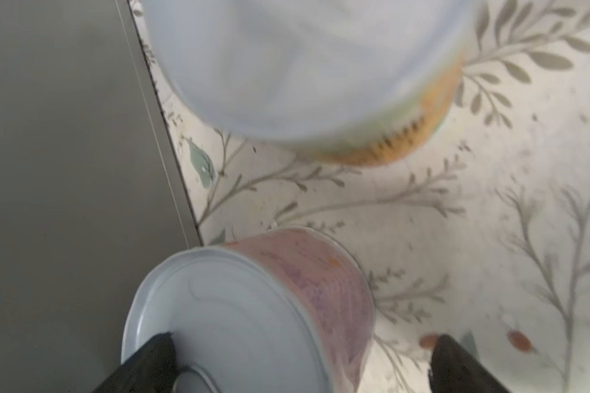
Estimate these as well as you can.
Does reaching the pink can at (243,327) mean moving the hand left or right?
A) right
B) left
B) left

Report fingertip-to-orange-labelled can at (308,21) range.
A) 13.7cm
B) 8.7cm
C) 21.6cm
B) 8.7cm

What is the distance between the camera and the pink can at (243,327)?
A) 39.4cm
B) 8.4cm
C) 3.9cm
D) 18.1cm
B) 8.4cm

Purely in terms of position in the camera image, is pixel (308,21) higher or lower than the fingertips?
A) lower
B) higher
B) higher

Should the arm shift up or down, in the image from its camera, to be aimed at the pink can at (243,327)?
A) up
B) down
A) up

